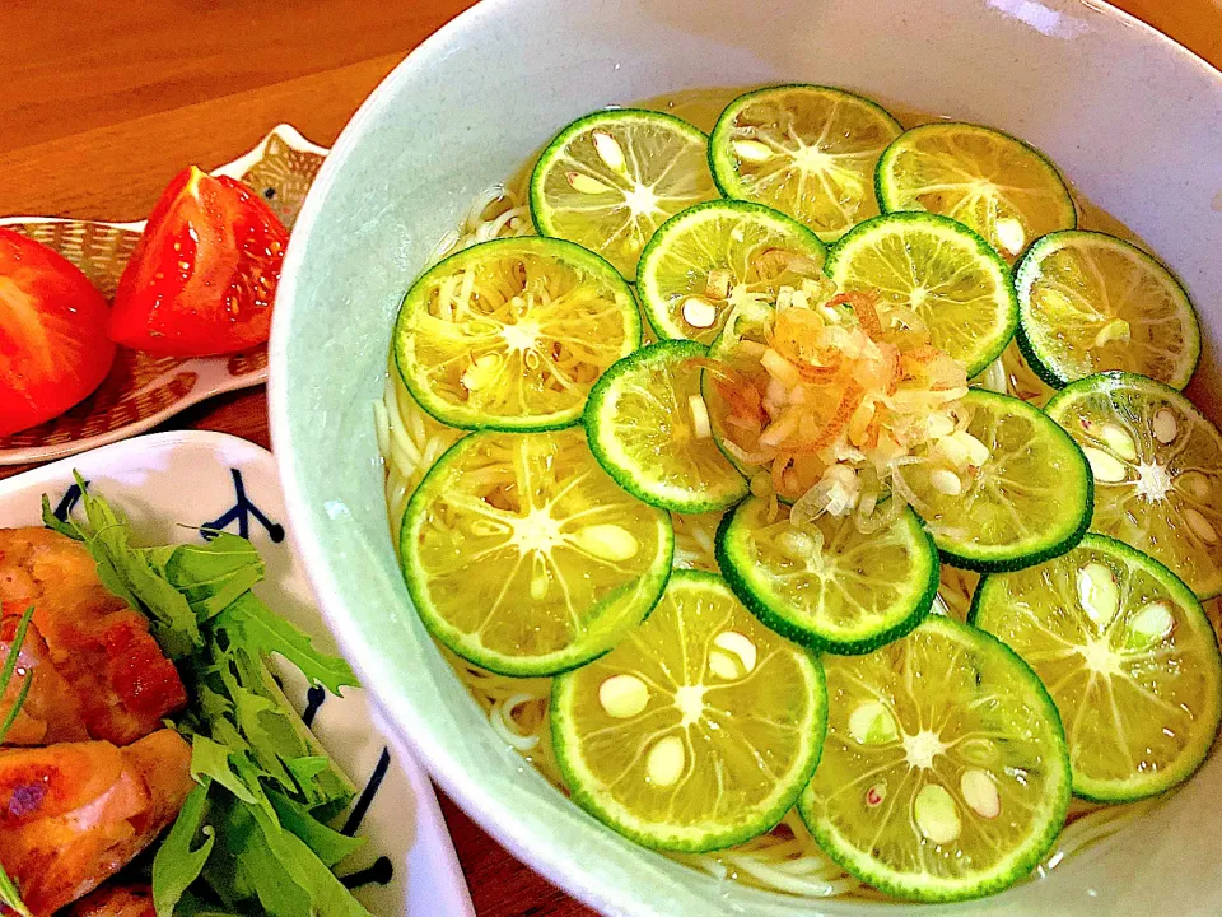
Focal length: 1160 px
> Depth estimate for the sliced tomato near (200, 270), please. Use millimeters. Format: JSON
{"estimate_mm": 236}
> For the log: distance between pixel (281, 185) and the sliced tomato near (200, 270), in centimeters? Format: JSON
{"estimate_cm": 3.8}
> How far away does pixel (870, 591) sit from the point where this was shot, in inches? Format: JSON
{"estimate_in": 7.2}
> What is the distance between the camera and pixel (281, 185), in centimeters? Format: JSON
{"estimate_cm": 26.4}
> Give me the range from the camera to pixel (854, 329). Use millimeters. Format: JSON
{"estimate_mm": 187}
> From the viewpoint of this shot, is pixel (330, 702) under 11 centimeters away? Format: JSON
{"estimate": false}
